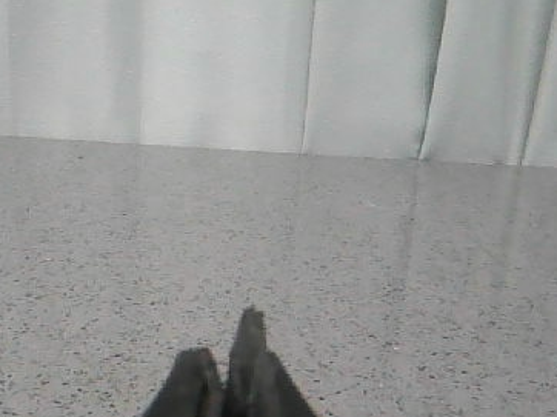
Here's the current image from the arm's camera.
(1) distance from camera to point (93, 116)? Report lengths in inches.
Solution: It's about 29.4 inches away.
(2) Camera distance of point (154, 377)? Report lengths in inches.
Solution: Maybe 12.7 inches.
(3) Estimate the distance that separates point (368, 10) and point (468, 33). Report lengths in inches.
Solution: They're about 3.8 inches apart.
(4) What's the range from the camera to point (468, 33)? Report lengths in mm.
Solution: 739 millimetres.
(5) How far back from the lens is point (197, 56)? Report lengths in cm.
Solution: Approximately 73.5 centimetres.
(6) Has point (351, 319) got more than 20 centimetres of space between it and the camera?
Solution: Yes.
